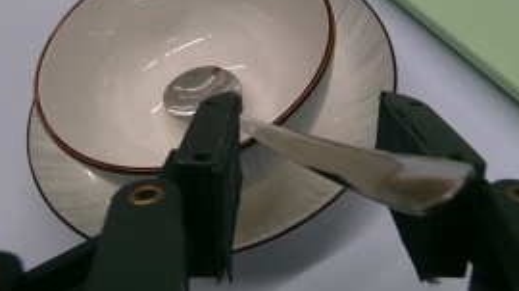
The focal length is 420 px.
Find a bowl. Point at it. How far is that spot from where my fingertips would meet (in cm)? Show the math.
Where the fingertips would meet: at (301, 130), depth ≈ 11.4 cm
Bowl: at (216, 4), depth ≈ 19.9 cm
Forward = object depth - fingertip depth = 19.9 - 11.4 = 8.5 cm
Right of the fingertips ≈ -3.3 cm
Down from the fingertips ≈ -5.4 cm
Straight-line distance = sqrt(forward^2 + right^2 + down^2) = sqrt(8.5^2 + (-3.3)^2 + (-5.4)^2) = 10.6 cm
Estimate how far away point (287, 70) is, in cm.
19.3
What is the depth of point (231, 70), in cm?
20.8
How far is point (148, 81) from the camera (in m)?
0.197
